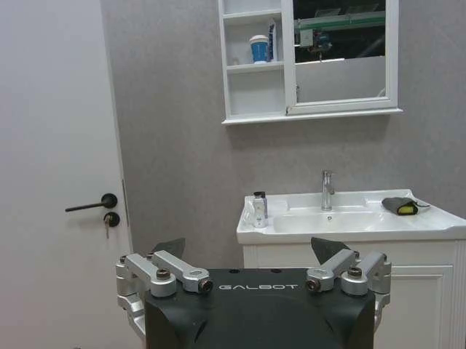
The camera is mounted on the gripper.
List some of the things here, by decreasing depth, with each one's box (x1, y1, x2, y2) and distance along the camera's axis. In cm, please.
- silver faucet: [321, 170, 335, 211], 129.6 cm
- toothpaste tube: [268, 19, 277, 62], 126.9 cm
- white sink: [237, 190, 466, 244], 124.5 cm
- blue paper cup: [250, 35, 269, 63], 122.8 cm
- white vanity cabinet: [218, 0, 402, 125], 120.3 cm
- white bottle: [253, 196, 266, 228], 110.6 cm
- white vanity cabinet: [243, 240, 466, 349], 97.1 cm
- black door handle: [66, 193, 118, 212], 91.6 cm
- white door: [0, 0, 141, 349], 89.7 cm

